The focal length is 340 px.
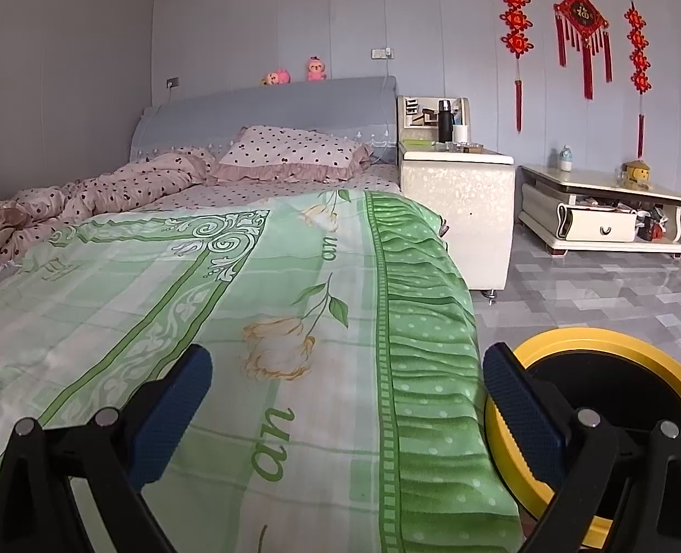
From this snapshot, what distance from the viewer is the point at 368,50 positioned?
6.410 feet

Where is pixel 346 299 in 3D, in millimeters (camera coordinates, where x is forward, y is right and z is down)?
(397, 7, 27)

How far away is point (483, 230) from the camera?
1.24m

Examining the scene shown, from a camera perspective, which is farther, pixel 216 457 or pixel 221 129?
pixel 221 129

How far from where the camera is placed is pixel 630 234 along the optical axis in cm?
151.3

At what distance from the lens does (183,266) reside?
21.11 inches

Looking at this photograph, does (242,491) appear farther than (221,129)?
No

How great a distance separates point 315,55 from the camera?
6.618ft

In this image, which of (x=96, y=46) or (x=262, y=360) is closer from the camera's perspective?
(x=262, y=360)

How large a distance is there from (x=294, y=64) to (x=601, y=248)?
240.6cm

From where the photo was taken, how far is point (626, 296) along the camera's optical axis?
1.23 metres

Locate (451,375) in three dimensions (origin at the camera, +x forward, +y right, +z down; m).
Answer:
(0.280, 0.097, 0.089)

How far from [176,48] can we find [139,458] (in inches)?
120.68

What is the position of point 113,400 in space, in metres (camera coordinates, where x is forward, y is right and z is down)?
(0.246, -0.210, 0.119)

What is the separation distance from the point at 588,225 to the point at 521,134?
2.913 ft

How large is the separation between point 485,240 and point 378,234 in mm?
867

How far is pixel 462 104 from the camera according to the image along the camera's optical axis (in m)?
1.82

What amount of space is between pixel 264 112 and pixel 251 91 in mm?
268

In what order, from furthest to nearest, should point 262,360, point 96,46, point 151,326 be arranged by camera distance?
point 96,46, point 151,326, point 262,360

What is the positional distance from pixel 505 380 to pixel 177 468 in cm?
21.3

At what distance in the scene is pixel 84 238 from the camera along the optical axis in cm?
66.8

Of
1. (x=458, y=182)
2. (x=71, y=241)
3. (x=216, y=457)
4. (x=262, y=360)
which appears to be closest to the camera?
(x=216, y=457)

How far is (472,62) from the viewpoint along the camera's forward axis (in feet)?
6.15
